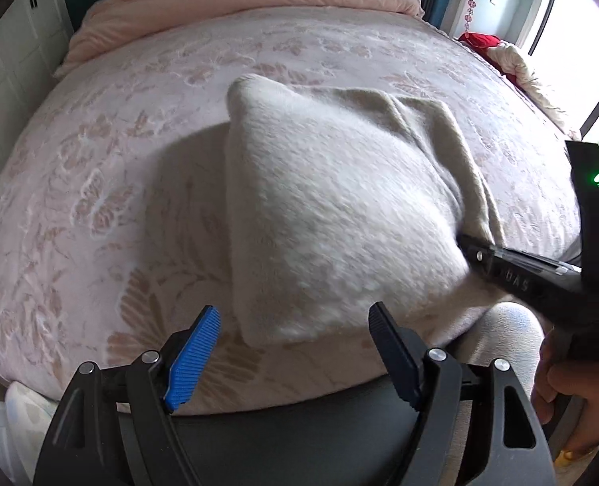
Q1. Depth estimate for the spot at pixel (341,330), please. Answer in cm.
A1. 14.0 cm.

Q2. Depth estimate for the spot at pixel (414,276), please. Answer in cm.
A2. 14.4 cm.

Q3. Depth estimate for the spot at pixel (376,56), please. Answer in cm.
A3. 42.9 cm.

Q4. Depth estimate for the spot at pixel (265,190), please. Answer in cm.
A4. 15.1 cm.

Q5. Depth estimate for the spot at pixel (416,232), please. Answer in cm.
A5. 15.5 cm.

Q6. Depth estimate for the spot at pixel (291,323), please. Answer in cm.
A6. 13.4 cm.

